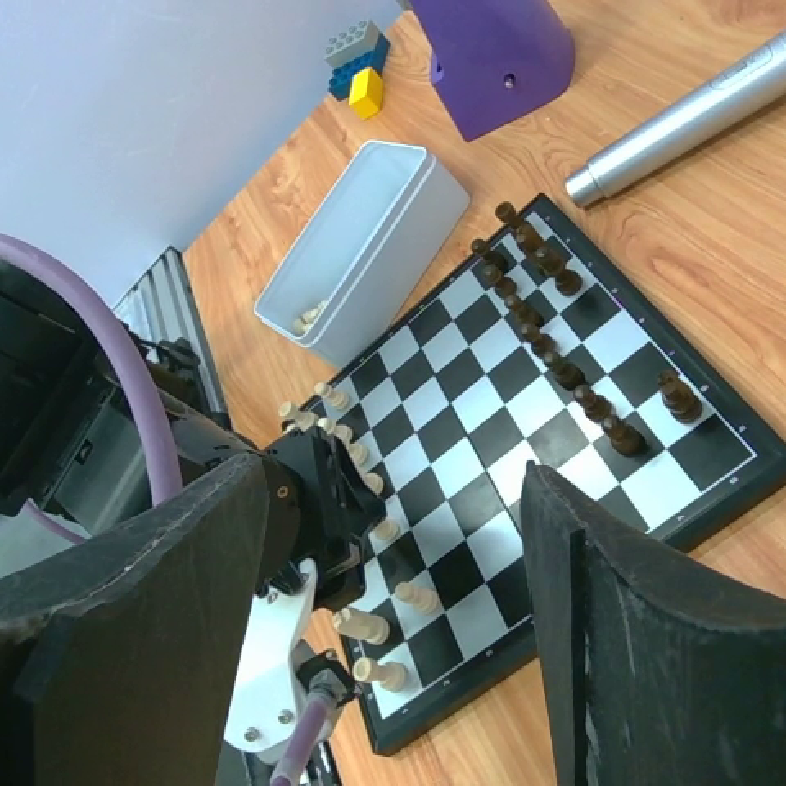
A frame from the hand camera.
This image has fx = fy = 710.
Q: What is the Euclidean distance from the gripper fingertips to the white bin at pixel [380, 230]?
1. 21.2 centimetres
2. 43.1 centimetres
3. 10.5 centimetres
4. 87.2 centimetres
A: 2
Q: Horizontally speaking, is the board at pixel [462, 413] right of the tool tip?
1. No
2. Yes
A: 2
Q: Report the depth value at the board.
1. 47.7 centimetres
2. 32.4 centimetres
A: 1
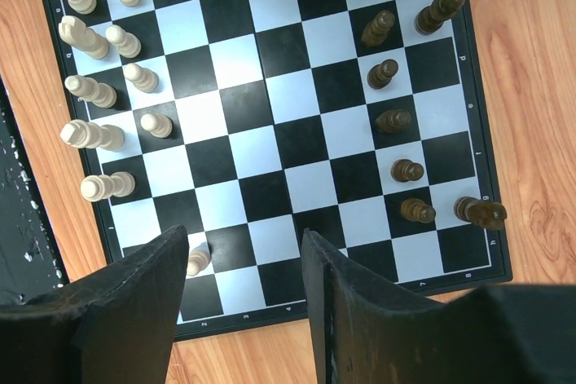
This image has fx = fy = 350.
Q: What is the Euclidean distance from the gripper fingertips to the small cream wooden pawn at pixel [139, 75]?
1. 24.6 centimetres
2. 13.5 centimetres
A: 2
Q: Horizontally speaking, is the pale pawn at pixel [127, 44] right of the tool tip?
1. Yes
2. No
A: 2
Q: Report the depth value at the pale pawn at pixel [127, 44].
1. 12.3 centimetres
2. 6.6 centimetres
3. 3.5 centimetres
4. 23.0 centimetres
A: 4
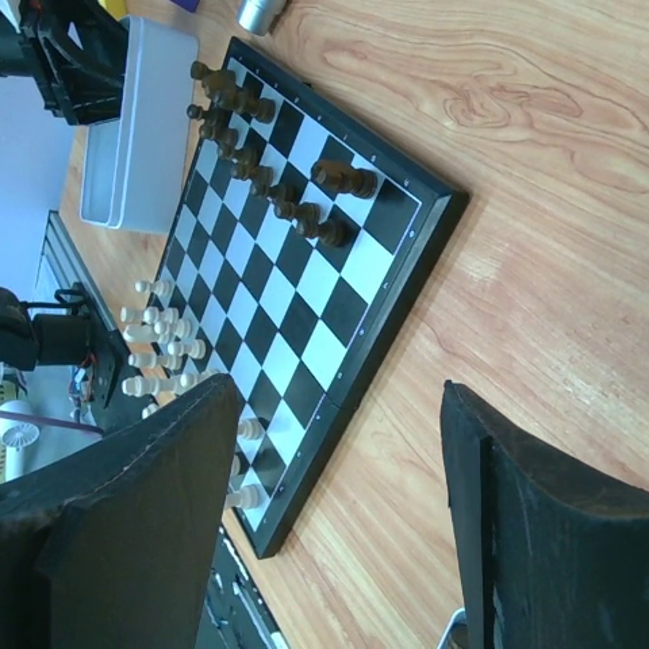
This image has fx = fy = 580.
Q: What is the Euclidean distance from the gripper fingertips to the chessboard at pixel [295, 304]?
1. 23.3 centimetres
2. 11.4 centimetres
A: 1
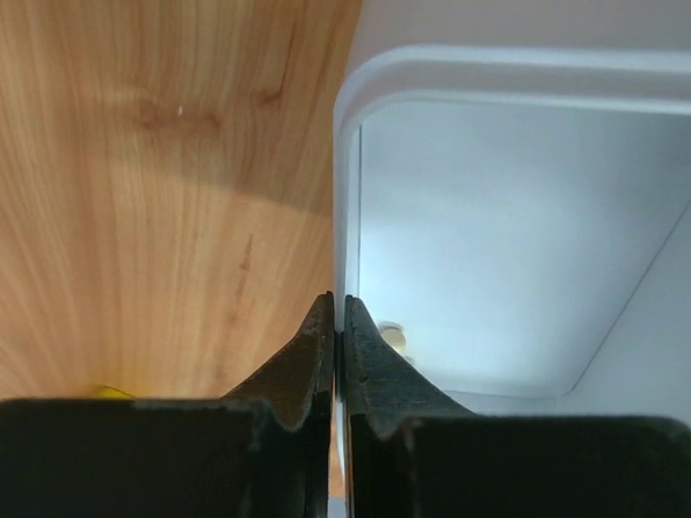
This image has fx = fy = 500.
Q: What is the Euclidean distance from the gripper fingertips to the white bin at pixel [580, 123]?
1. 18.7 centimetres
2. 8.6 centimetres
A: 2
